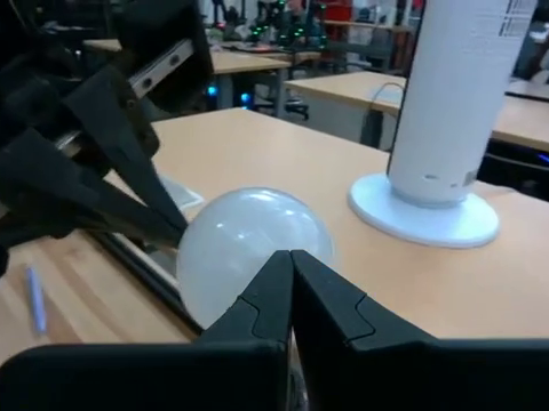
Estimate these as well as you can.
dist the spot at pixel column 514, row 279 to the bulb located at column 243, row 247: 622 millimeters.
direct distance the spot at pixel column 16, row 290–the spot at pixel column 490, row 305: 658 millimeters.
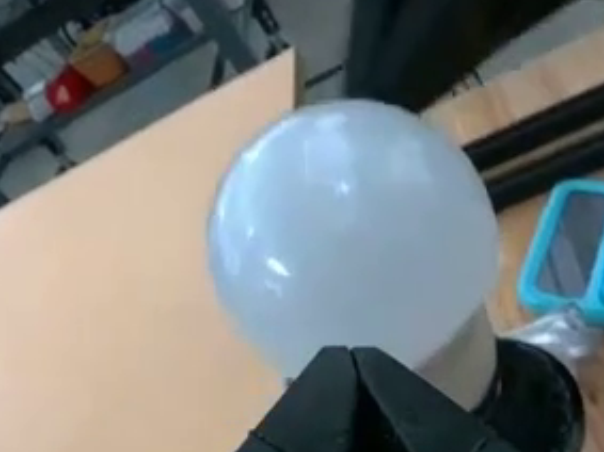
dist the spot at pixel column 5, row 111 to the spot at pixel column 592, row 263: 2917 millimeters.
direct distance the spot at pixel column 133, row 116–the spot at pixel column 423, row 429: 2864 millimeters.
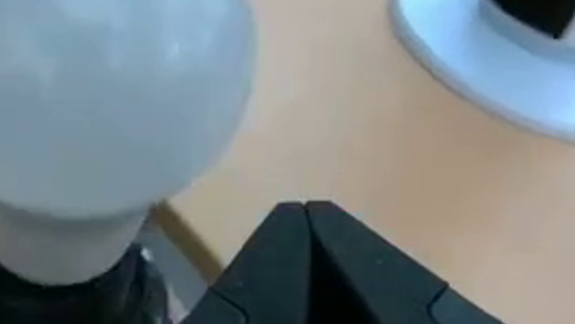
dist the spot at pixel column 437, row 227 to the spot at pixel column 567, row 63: 282 millimeters.
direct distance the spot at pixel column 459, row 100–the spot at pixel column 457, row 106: 13 millimeters.
